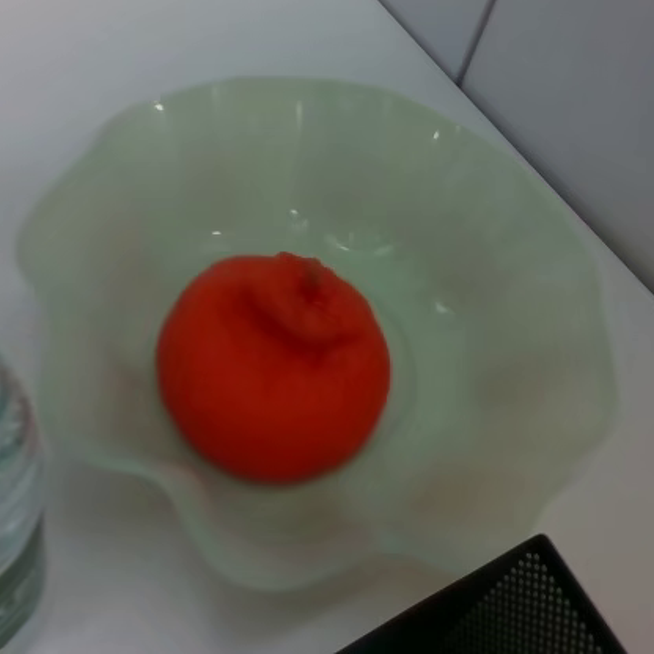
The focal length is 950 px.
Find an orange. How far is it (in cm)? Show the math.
Location: (274, 368)
Endpoints: (178, 301), (370, 436)
Apparent size = sqrt((370 - 178)**2 + (436 - 301)**2) = 235 px
True size ~ 8.5 cm
Distance from the camera = focal length * true size / apparent size = 950 * 8.5 / 235 = 34.4 cm
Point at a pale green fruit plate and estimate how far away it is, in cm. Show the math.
Location: (511, 260)
Endpoints: (43, 352), (602, 304)
Apparent size = sqrt((602 - 43)**2 + (352 - 304)**2) = 561 px
True size ~ 22.1 cm
Distance from the camera = focal length * true size / apparent size = 950 * 22.1 / 561 = 37.4 cm
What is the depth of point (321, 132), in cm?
41.8
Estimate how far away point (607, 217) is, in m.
0.47
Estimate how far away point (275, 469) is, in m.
0.33
